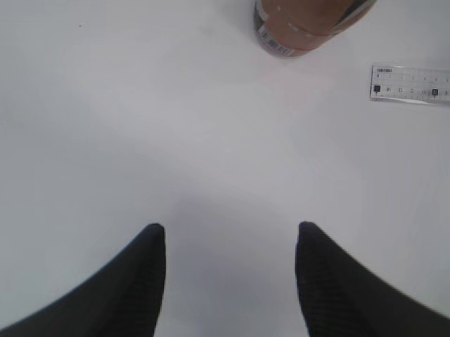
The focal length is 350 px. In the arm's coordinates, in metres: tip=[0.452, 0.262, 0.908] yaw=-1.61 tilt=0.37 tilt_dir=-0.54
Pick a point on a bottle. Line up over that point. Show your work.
Bottle: pixel (291, 27)
Spot straight below the gripper: (194, 192)
Error right in the image ≈ 0.052 m
Error up in the image ≈ 0.106 m
Image right, in the arm's axes = (cos(yaw), sin(yaw)) = (cos(-1.61), sin(-1.61)) = (-0.039, -0.999)
Image up, in the arm's axes = (-sin(yaw), cos(yaw)) = (0.999, -0.039)
Move = error right * image right + error up * image up = 0.052 * (-0.039, -0.999) + 0.106 * (0.999, -0.039) = (0.104, -0.056) m
Target = tip + move = (0.452, 0.262) + (0.104, -0.056) = (0.556, 0.206) m
Length of the move = sqrt(0.104^2 + (-0.056)^2) = 0.118 m
Lined up before moving (within 0.02 m)? 0.118 >= 0.02, so no
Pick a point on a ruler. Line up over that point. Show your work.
Ruler: pixel (397, 83)
Spot straight below the gripper: (194, 192)
Error right in the image ≈ 0.163 m
Error up in the image ≈ 0.086 m
Image right, in the arm's axes = (cos(yaw), sin(yaw)) = (cos(-1.61), sin(-1.61)) = (-0.039, -0.999)
Image up, in the arm's axes = (-sin(yaw), cos(yaw)) = (0.999, -0.039)
Move = error right * image right + error up * image up = 0.163 * (-0.039, -0.999) + 0.086 * (0.999, -0.039) = (0.080, -0.166) m
Target = tip + move = (0.452, 0.262) + (0.080, -0.166) = (0.532, 0.096) m
Length of the move = sqrt(0.080^2 + (-0.166)^2) = 0.184 m
Lined up before moving (within 0.02 m)? 0.184 >= 0.02, so no
